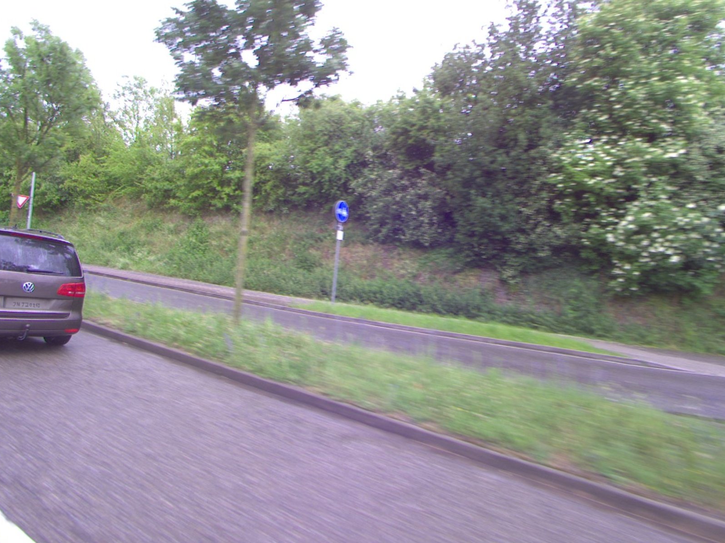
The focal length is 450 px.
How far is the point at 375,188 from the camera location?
18.1 m

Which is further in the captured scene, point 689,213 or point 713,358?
point 689,213

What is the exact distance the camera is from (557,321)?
1313 cm

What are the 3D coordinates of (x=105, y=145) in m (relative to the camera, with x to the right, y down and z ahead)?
(-14.98, -7.04, 26.63)

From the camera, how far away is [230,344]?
660 centimetres

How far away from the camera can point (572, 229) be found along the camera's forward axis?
44.4 ft

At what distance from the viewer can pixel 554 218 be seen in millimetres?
14423

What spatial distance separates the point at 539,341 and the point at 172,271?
16.6 m

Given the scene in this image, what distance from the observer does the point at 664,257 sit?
39.0 ft

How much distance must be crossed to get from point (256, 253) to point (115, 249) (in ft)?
30.7

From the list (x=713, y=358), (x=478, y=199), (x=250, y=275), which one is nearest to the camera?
(x=713, y=358)

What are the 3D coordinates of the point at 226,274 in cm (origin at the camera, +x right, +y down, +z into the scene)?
(-573, 13, 1903)

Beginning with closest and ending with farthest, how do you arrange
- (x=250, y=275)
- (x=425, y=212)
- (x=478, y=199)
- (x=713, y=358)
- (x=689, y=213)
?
(x=713, y=358) → (x=689, y=213) → (x=478, y=199) → (x=425, y=212) → (x=250, y=275)

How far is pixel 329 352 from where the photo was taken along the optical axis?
625 cm

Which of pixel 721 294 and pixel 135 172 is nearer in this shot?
pixel 721 294

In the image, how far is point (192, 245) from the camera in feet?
70.8

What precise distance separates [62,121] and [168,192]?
1447cm

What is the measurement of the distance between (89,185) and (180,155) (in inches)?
324

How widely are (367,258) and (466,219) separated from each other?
437 cm

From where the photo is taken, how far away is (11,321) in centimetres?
516

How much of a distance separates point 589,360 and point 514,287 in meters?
5.66

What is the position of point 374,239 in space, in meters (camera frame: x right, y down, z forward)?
(0.50, -1.22, 17.91)
